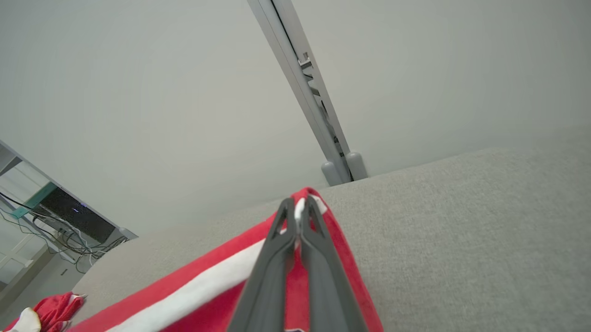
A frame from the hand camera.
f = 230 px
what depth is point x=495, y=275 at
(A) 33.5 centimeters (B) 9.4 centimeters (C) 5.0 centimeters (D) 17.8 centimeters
(D) 17.8 centimeters
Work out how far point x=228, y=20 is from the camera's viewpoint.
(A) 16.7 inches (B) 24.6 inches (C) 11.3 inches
(A) 16.7 inches
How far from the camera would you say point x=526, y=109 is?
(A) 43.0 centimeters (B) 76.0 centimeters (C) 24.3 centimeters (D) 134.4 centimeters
(A) 43.0 centimeters
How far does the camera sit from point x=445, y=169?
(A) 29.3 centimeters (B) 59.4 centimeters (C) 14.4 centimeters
(A) 29.3 centimeters
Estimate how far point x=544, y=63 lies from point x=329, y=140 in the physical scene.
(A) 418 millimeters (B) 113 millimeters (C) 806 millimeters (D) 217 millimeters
(A) 418 millimeters
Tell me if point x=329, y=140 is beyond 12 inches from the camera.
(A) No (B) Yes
(B) Yes
